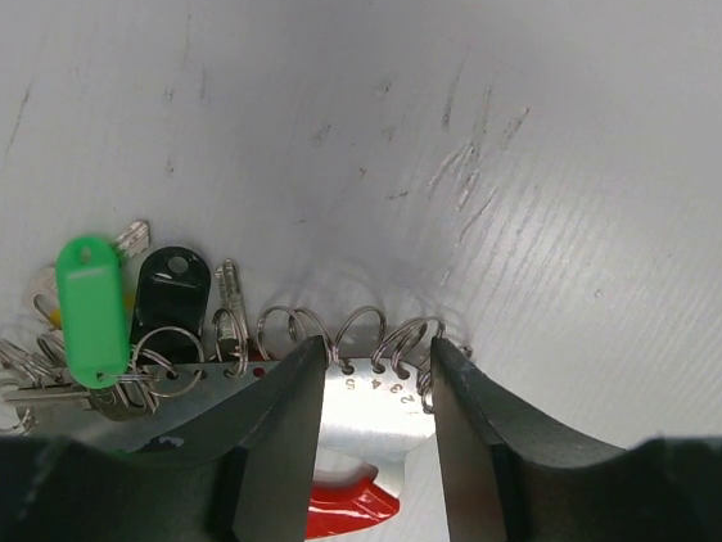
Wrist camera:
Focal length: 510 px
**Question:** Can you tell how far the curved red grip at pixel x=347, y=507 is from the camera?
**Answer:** Approximately 19 centimetres

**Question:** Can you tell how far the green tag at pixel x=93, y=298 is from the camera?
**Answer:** Approximately 16 centimetres

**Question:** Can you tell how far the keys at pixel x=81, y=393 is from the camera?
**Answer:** Approximately 17 centimetres

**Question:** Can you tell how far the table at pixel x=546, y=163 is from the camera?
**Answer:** Approximately 14 centimetres

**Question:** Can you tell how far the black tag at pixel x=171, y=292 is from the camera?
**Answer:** Approximately 16 centimetres

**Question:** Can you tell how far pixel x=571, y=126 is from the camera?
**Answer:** Approximately 14 centimetres

